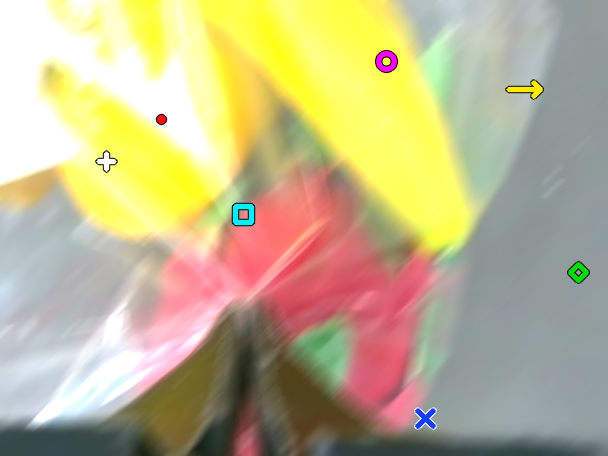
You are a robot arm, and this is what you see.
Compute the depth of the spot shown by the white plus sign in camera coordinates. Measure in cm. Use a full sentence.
The distance from the camera to the spot shown by the white plus sign is 15.8 cm.
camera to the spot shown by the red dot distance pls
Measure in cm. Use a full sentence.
Looking through the camera, the spot shown by the red dot is about 15.5 cm away.
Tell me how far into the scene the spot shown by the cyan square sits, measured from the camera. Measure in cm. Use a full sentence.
The estimated depth of the spot shown by the cyan square from the camera is 16.4 cm.
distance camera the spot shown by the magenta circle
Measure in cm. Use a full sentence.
The scene depth at the spot shown by the magenta circle is 14.6 cm.
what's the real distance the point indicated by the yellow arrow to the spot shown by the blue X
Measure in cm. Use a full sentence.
Measured point to point, the point indicated by the yellow arrow and the spot shown by the blue X are 14.0 cm apart.
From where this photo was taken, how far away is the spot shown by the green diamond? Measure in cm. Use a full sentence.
The z-distance from the camera to the spot shown by the green diamond is 22.7 cm.
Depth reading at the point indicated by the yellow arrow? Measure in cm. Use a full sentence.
The distance between the camera and the point indicated by the yellow arrow comes out to 23.3 cm.
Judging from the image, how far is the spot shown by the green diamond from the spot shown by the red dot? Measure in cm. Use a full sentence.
In the real scene, the spot shown by the green diamond and the spot shown by the red dot are separated by 16.9 cm, point to point.
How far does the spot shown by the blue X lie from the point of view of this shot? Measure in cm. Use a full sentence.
Relative to the camera, the spot shown by the blue X sits at a depth of 23.4 cm.
